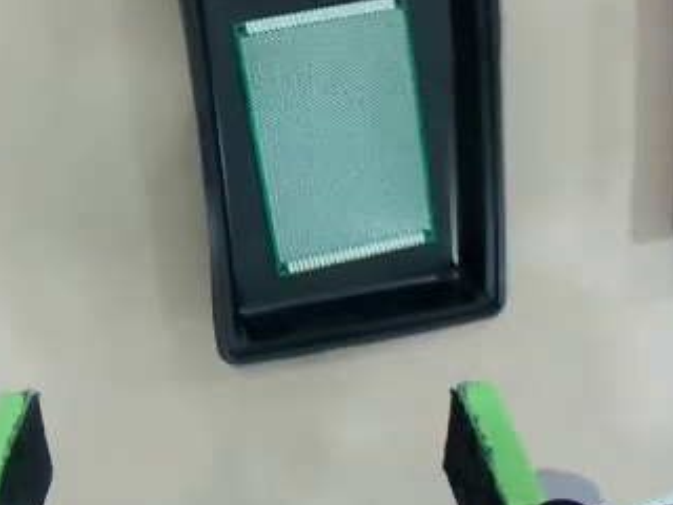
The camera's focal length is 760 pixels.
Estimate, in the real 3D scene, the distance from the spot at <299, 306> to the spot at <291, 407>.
Around 6.0 cm.
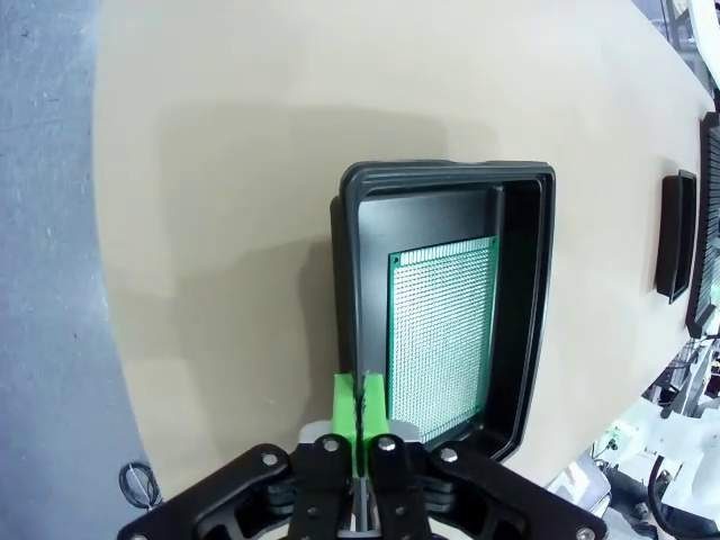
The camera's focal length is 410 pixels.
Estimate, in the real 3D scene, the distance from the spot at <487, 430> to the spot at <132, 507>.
Around 132.8 cm.
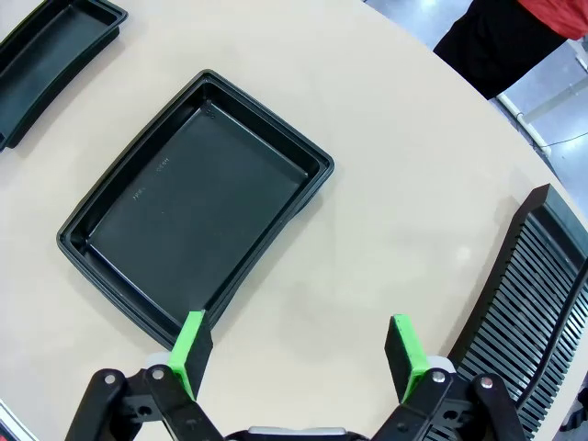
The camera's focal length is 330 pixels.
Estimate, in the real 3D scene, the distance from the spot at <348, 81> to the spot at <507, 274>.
Around 24.7 cm.
